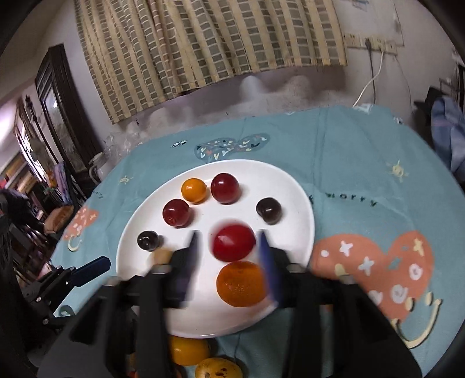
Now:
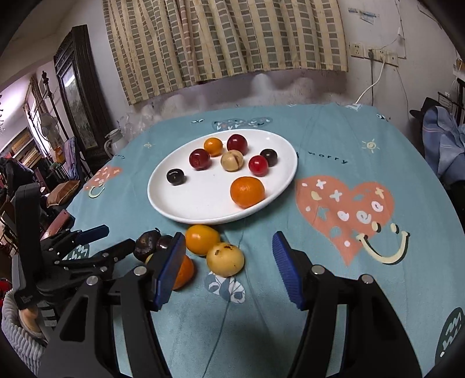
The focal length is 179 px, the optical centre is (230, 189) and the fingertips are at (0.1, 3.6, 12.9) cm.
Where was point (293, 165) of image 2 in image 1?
[308, 224]
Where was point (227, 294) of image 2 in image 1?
out of view
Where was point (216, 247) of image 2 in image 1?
[206, 369]
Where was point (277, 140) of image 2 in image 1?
[279, 179]
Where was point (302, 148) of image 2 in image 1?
[315, 186]
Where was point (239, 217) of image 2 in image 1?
[234, 329]
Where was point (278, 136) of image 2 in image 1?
[280, 171]
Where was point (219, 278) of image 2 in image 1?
out of view
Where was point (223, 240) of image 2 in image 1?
[215, 347]
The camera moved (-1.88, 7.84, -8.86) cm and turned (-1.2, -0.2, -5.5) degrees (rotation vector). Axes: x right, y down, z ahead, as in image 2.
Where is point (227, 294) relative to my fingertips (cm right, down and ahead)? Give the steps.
In image 1: out of view, so can't triangulate
Depth by eye ≈ 16.0 cm
Right of the camera ≈ -0.2 cm
Down from the camera ≈ 10.6 cm
Offset = (right, down, depth) − fingertips = (-0.2, 10.6, 16.0) − (0.1, 3.6, 12.9) = (-0.3, 7.0, 3.1) cm
If I closed now, would that point be between the fingertips? no
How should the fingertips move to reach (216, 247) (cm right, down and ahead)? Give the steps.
In image 1: (206, 369)
Lens distortion: too large to triangulate
Depth by eye ≈ 17.6 cm
Right of the camera ≈ -1.4 cm
Down from the camera ≈ 5.9 cm
Offset = (right, down, depth) − fingertips = (-1.4, 5.9, 17.6) − (0.1, 3.6, 12.9) = (-1.5, 2.3, 4.7) cm
If I closed now, would that point be between the fingertips? no
